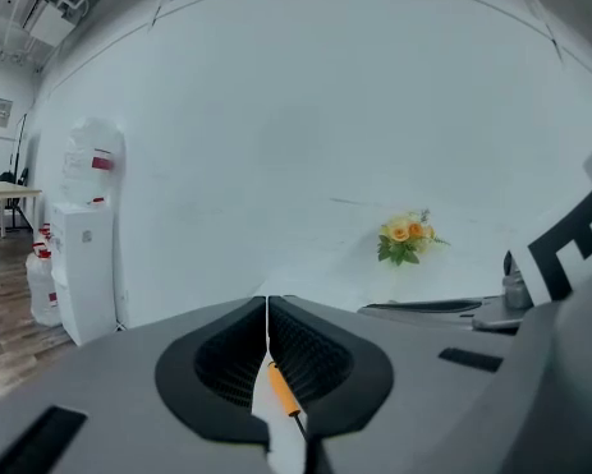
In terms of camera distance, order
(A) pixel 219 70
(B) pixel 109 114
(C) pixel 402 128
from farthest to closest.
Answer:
(B) pixel 109 114 > (A) pixel 219 70 > (C) pixel 402 128

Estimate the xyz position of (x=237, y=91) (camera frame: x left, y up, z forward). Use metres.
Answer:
(0.210, 0.551, 0.578)

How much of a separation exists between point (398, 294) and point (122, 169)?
1.362m

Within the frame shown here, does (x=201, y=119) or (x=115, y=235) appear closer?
(x=201, y=119)

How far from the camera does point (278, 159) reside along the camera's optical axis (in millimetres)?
600

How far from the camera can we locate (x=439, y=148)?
1.673 ft

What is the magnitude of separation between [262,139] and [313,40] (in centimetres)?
44.5

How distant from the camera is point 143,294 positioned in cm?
81.4

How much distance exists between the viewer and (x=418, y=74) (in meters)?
0.470

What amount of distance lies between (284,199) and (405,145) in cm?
42.5

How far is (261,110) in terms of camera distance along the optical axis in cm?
57.9

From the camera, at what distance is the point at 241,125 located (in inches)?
23.61

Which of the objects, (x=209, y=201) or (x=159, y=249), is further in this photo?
(x=159, y=249)

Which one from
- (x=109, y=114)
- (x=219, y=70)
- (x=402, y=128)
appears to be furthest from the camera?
(x=109, y=114)

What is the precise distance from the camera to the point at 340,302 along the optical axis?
2.110ft

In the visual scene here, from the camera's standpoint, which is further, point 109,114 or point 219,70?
point 109,114

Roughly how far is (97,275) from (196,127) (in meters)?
0.959

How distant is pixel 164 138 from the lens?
2.169ft

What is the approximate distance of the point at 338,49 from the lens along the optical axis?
1.622 ft

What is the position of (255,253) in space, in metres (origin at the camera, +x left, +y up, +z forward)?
(0.142, -0.060, 0.667)

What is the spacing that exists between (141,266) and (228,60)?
3.454 feet

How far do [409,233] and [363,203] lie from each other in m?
0.192

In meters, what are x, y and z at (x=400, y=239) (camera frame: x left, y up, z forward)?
(-0.239, -0.011, 0.426)
